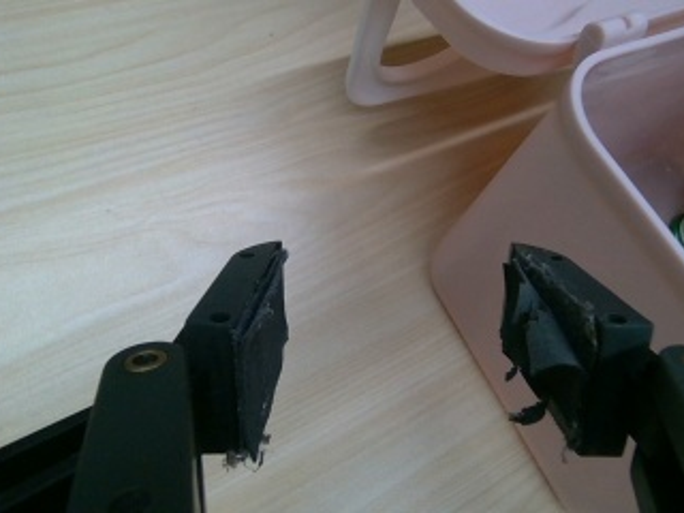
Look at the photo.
- the box seen at 588,150 observed depth: 4.7 inches
- less depth (the pale wooden table seen at 97,161 vs the point at 550,298): The point at 550,298
- the point at 417,441 camera range: 8.0 inches
- estimated depth of the point at 616,244: 4.8 inches
